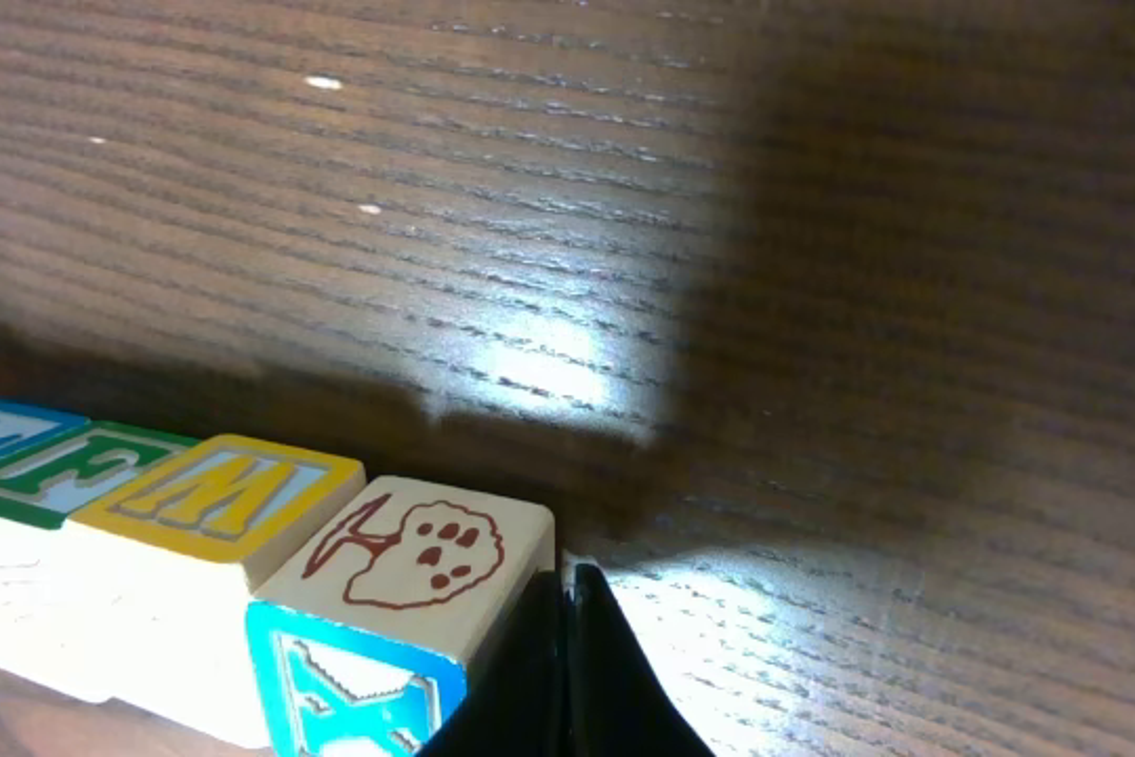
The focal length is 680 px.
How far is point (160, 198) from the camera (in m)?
0.107
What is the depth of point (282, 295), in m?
0.105
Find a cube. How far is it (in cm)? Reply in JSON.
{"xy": [183, 539], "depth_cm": 8.8}
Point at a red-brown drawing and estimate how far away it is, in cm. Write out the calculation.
Location: (436, 558)
Opposite edges: (319, 543), (501, 564)
Size in the image = √((501 - 319)² + (564 - 543)²) = 183 px
Actual size ≈ 2.5 cm
Depth = focal length × actual size / size in the image = 680 × 2.5 / 183 = 9.3 cm
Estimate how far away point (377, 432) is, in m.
0.108
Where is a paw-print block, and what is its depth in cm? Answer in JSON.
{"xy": [379, 610], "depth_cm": 8.2}
